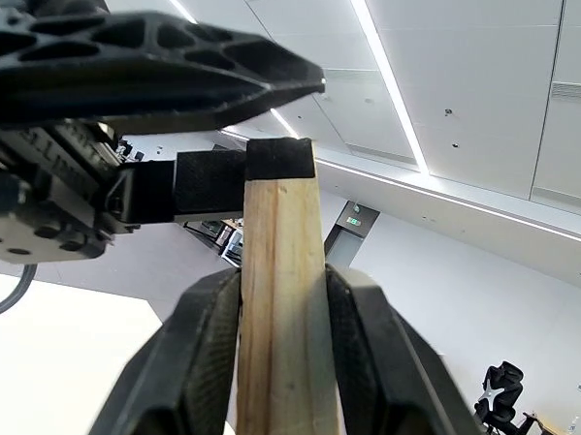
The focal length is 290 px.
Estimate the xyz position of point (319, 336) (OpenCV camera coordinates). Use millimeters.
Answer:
(9, 37, 88)

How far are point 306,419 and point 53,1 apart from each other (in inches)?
6.80

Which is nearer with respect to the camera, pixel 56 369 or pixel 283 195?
pixel 283 195

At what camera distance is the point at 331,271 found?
0.313 ft

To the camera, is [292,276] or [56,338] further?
[56,338]

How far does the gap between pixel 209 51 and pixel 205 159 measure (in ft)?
0.205

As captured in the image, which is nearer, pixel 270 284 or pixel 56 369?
pixel 270 284

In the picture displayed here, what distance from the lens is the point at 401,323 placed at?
0.218 feet

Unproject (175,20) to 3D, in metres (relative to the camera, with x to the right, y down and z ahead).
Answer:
(-0.029, -0.050, 0.078)

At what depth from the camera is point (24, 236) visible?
0.094 meters

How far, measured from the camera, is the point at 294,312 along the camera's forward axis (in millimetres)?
91

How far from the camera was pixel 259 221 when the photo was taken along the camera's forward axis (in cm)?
10.5

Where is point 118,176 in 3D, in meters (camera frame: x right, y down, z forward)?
(-0.074, -0.017, 0.130)

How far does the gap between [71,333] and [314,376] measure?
0.622 meters

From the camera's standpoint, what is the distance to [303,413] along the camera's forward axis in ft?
0.263

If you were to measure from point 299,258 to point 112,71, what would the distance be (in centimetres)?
7.2

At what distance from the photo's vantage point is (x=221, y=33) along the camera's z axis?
8.0cm

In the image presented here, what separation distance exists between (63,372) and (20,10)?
522 millimetres

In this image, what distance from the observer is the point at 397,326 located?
0.065 meters

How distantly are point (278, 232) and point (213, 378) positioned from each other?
0.050 meters

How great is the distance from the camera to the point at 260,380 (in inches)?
3.27

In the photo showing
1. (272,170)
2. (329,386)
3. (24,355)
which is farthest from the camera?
(24,355)

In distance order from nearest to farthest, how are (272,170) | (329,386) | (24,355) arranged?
(329,386) < (272,170) < (24,355)
